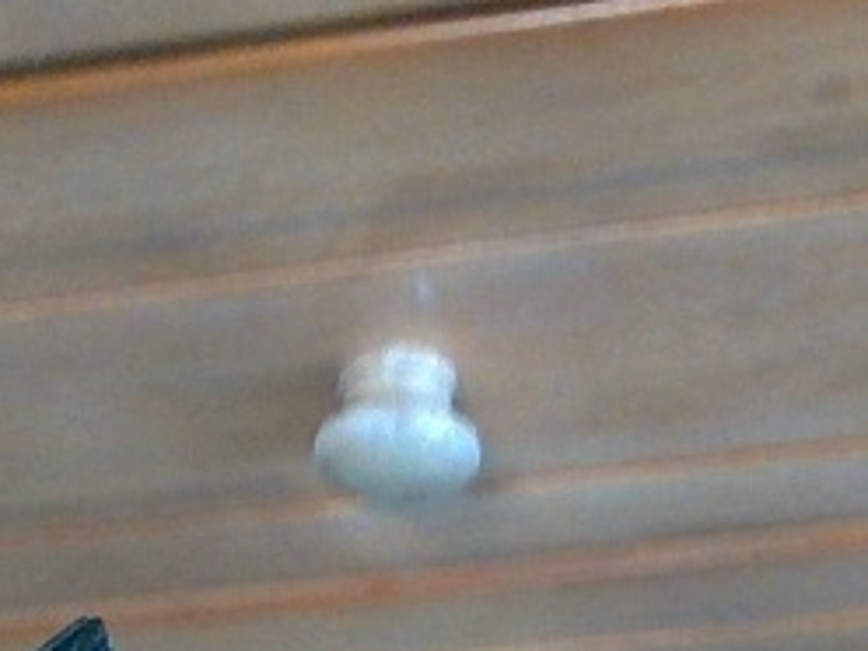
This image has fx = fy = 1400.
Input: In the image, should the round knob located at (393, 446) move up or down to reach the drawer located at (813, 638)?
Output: down
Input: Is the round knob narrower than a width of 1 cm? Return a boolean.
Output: false
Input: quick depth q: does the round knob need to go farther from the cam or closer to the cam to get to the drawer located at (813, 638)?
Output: farther
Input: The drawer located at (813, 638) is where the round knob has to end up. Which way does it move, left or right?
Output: right
